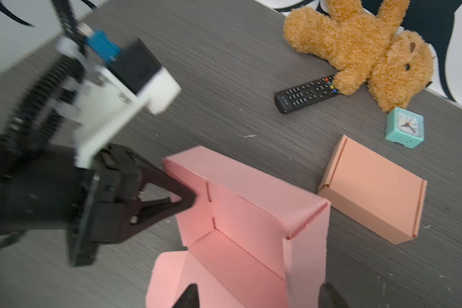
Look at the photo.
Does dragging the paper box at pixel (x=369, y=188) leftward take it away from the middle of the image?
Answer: No
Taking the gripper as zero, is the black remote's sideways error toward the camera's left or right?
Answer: Right
